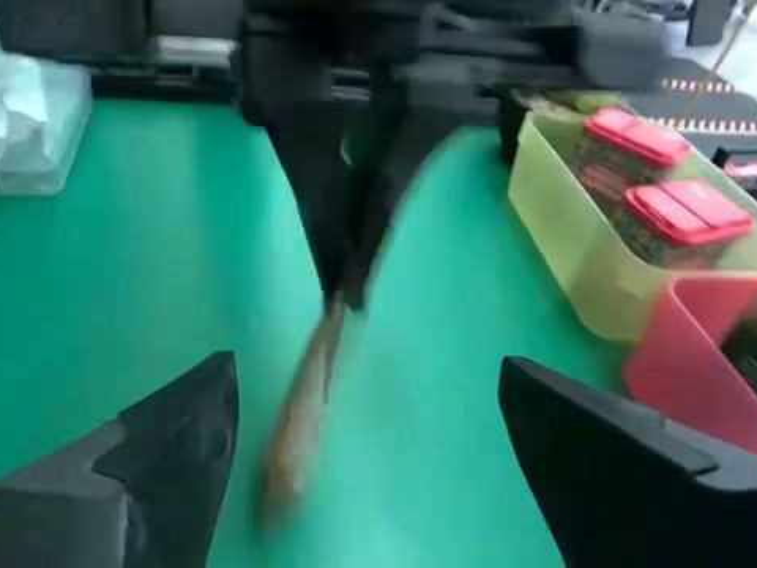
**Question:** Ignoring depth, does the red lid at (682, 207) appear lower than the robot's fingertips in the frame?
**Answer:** No.

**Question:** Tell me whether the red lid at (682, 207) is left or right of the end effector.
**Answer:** The red lid at (682, 207)? right.

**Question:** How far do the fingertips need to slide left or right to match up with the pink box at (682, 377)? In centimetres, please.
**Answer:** I'd say 17.1 centimetres right.

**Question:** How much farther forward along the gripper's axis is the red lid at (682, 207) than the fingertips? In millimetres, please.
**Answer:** The red lid at (682, 207) is 193 millimetres ahead.

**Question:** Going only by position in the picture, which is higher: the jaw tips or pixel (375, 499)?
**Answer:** The jaw tips are higher in the picture.

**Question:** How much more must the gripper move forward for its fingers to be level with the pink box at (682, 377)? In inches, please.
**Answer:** Estimated 5.1 inches.

